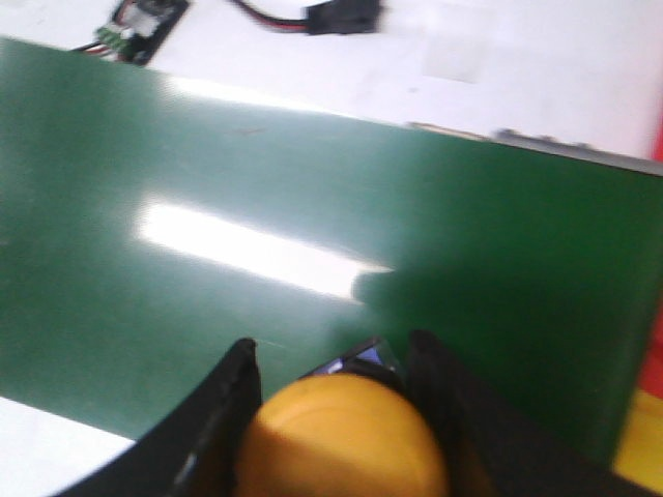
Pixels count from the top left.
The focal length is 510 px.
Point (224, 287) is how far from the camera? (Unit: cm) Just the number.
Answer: 20.5
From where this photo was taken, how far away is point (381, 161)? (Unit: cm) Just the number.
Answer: 20.0
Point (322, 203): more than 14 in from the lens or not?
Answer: no
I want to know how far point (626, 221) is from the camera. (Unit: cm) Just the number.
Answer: 18.6
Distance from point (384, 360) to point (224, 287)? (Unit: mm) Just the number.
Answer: 81
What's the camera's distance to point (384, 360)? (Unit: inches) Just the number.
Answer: 6.0
